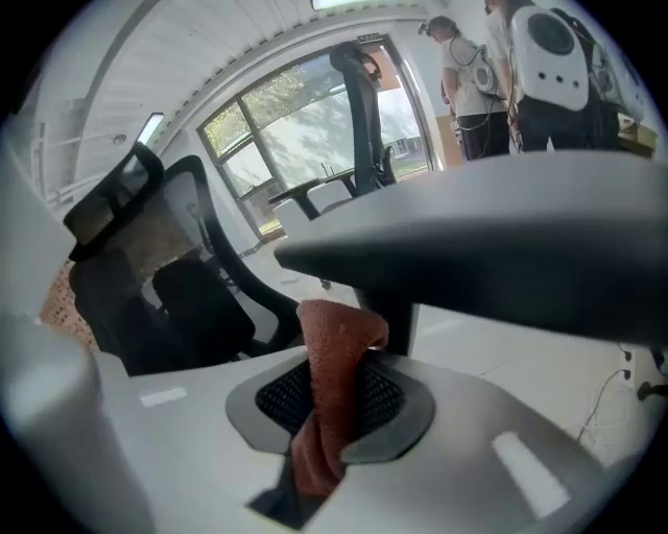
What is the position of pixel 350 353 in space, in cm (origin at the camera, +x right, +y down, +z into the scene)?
(0.8, 4.7, 8.0)

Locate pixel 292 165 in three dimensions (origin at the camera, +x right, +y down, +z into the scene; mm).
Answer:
(-710, -1705, 2301)

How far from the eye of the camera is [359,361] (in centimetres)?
8.3

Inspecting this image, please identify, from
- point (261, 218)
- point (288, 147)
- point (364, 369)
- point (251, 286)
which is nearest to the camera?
point (364, 369)

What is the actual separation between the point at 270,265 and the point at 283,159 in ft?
5.914

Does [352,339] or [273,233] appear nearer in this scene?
[352,339]

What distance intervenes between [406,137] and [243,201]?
309.3cm

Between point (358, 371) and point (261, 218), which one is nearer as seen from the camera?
point (358, 371)

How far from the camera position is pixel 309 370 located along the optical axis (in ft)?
0.268

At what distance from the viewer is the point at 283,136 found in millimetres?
2026

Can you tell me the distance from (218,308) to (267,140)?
2.959 m

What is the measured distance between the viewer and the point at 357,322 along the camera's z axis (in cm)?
8.6

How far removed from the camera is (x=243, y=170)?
2315 mm

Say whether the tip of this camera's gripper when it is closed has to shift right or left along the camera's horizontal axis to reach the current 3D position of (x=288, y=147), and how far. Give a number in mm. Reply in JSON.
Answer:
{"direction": "left", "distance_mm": 755}

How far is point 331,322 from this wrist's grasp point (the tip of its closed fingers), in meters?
0.032

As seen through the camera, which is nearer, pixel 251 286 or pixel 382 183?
pixel 251 286

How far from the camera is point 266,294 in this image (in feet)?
0.947

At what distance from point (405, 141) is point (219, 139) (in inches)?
125.88

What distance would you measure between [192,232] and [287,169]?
104.28 inches

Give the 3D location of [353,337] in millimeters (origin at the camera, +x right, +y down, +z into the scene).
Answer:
(10, 39, 82)

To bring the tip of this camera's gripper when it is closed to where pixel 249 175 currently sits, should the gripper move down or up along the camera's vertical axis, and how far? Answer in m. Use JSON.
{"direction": "up", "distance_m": 1.698}

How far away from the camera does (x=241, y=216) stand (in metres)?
2.679

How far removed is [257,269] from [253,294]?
198.2 centimetres

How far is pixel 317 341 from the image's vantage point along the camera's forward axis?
0.262 feet

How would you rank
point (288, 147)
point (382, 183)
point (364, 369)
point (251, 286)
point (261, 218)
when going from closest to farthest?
point (364, 369), point (251, 286), point (382, 183), point (288, 147), point (261, 218)

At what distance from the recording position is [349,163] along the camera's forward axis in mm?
2270

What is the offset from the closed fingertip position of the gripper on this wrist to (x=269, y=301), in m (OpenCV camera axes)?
(-0.122, 0.015, 0.186)
